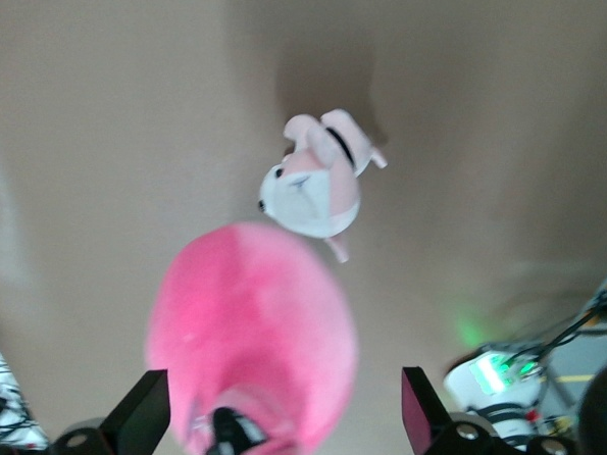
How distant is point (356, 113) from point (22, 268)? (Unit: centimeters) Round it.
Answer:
~57 cm.
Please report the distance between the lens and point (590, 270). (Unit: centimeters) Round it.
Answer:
~77 cm.
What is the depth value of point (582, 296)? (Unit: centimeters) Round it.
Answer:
~82 cm.
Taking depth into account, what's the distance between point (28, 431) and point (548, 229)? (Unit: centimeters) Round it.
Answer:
~118 cm.
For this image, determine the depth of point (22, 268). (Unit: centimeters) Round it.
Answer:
~63 cm.
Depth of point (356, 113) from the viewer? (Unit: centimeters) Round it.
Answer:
~53 cm.
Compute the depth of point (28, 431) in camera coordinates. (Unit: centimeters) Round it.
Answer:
~91 cm.
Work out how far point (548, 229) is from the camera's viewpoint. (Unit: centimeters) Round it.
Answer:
~69 cm.
